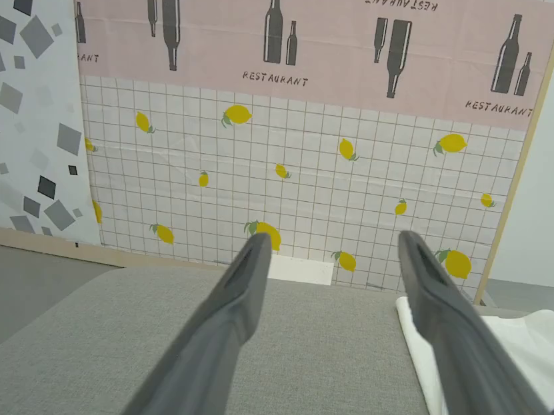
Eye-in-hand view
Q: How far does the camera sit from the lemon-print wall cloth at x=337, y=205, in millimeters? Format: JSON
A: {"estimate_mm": 996}
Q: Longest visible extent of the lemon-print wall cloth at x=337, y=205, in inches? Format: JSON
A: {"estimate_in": 50}
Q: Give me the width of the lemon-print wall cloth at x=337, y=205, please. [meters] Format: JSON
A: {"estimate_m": 0.47}
